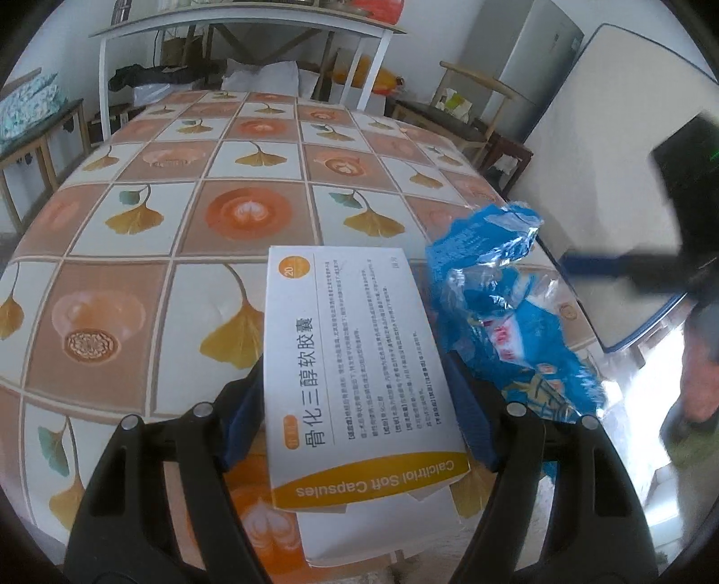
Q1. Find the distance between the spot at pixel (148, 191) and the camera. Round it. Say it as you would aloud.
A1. seven inches

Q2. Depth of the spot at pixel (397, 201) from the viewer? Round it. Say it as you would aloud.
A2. ten inches

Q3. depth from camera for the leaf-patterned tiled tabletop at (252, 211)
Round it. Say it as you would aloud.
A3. seven inches

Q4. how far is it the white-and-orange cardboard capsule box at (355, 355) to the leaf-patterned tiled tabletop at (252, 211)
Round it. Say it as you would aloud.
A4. six inches

